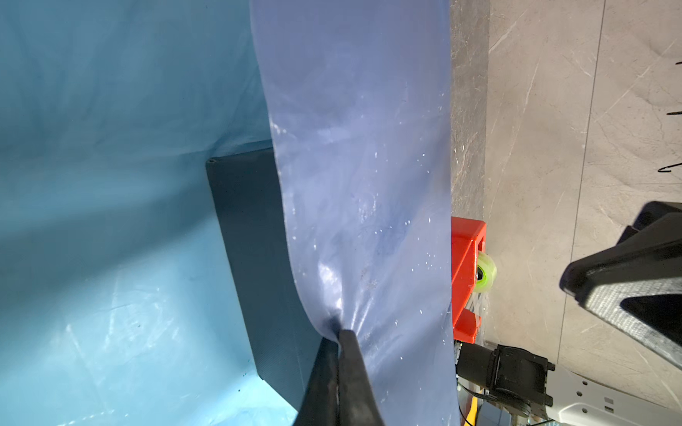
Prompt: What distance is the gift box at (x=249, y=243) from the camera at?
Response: 11.4 cm

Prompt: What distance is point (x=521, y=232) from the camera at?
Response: 69.8 cm

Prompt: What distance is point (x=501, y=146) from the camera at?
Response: 65.0 cm

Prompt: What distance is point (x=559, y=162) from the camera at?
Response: 60.0 cm

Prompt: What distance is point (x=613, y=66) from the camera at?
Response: 50.1 cm

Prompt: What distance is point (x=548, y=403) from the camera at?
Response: 38.6 cm

